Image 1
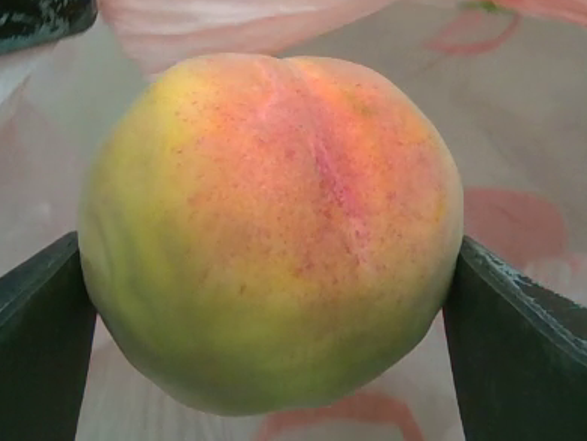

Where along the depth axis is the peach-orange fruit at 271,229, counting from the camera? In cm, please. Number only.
10.5
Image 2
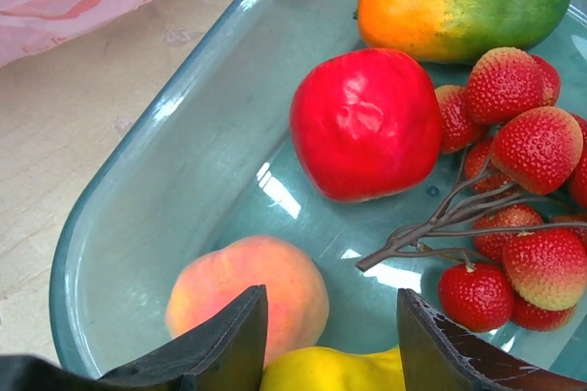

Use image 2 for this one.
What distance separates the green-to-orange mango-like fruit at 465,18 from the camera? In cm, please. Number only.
22.0
